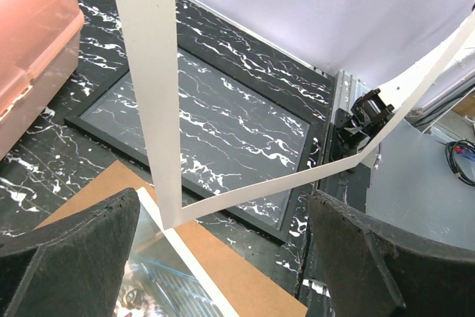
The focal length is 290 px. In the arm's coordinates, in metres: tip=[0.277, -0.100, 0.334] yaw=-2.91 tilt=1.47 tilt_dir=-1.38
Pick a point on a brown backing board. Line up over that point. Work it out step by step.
Brown backing board: at (258, 300)
Where the gripper would land: (145, 292)
Error right in the image ≈ 0.173 m
Error up in the image ≈ -0.002 m
Image right, in the arm's axes = (cos(yaw), sin(yaw)) = (cos(-2.91), sin(-2.91)) = (-0.973, -0.230)
Image up, in the arm's axes = (-sin(yaw), cos(yaw)) = (0.230, -0.973)
Move = error right × image right + error up × image up = 0.173 × (-0.973, -0.230) + (-0.002) × (0.230, -0.973) = (-0.169, -0.038) m
Target = tip + move = (0.277, -0.100) + (-0.169, -0.038) = (0.108, -0.138) m
Length of the move = √((-0.169)² + (-0.038)²) = 0.173 m
Lined up already (within 0.02 m)? 0.173 ≥ 0.02, so no
